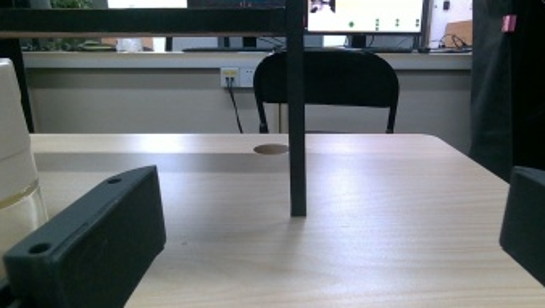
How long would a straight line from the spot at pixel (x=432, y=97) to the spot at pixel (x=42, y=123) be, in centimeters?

Close to 168.6 cm.

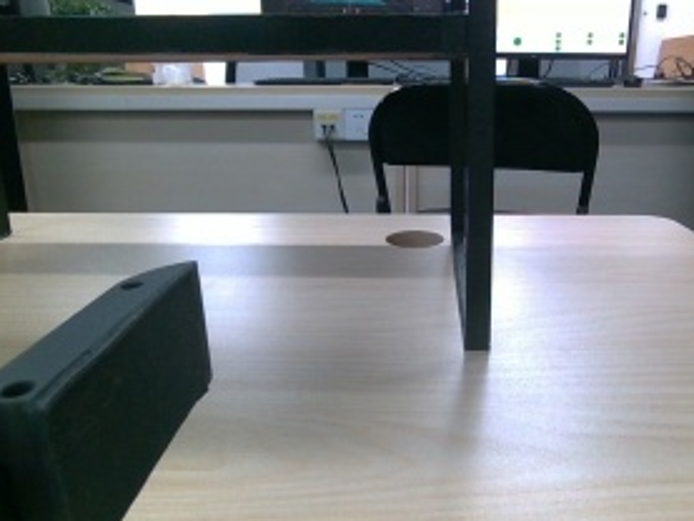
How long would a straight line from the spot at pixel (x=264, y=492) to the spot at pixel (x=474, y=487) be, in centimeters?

Close to 7.0 cm.

